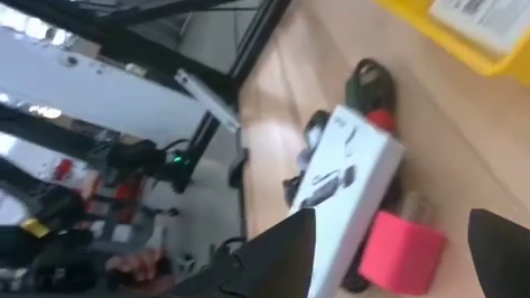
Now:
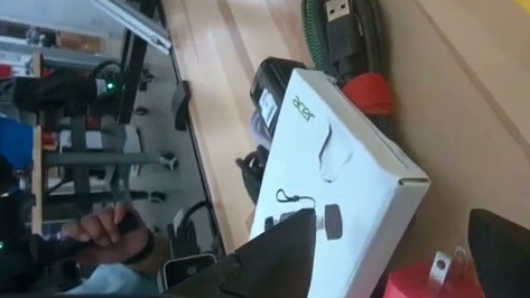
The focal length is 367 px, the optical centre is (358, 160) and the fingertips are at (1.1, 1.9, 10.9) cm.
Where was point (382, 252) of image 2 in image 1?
[376, 190]
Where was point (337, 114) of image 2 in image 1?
[360, 119]
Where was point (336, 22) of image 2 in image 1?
[365, 86]
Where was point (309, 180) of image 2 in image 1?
[337, 160]
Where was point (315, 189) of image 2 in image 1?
[340, 164]
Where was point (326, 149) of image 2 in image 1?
[351, 140]
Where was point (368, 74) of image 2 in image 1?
[380, 109]
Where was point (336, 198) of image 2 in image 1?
[353, 162]
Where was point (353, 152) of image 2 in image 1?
[366, 135]
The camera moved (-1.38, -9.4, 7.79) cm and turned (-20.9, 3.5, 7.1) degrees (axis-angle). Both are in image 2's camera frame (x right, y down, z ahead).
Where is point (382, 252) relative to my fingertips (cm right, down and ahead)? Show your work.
In image 1: (376, 190)
Lens distortion: small
With the camera's turn undone = (376, 190) rotated by (20.9, -3.5, -7.1) degrees = (349, 52)
Disparity in y = 52 - 252 = -200 px
Pixels from centre = 52 - 160 = -108 px
Depth = (focal length * move down - pixels from centre * move ahead) / disparity = (367 * (-9.4) - (-108) * 7.79) / (-200) = (-3449.8 - (-841.32)) / (-200) = -2608.48 / (-200) = 13.0 cm
Right of the camera = (x - centre x) * depth / focal length = (382 - 358) * 13.0 / 367 = 0.9 cm
Down from the camera = (y - centre y) * depth / focal length = (252 - 160) * 13.0 / 367 = 3.3 cm
Offset = (right, down, depth) - fingertips = (0.9, 3.3, 13.0) - (1.1, 1.9, 10.9) = (-0.2, 1.4, 2.1) cm
Would the fingertips close on that exact spot? no
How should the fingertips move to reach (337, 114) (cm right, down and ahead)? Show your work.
In image 1: (360, 119)
Lens distortion: small
With the camera's turn undone = (360, 119) rotated by (20.9, -3.5, -7.1) degrees = (322, -28)
Disparity in y = -28 - 114 = -142 px
Pixels from centre = -28 - 160 = -188 px
Depth = (focal length * move down - pixels from centre * move ahead) / disparity = (367 * (-9.4) - (-188) * 7.79) / (-142) = (-3449.8 - (-1464.52)) / (-142) = -1985.28 / (-142) = 14.0 cm
Right of the camera = (x - centre x) * depth / focal length = (337 - 358) * 14.0 / 367 = -0.8 cm
Down from the camera = (y - centre y) * depth / focal length = (114 - 160) * 14.0 / 367 = -1.8 cm
Offset = (right, down, depth) - fingertips = (-0.8, -1.8, 14.0) - (1.1, 1.9, 10.9) = (-1.9, -3.7, 3.1) cm
Would the fingertips close on that exact spot? no
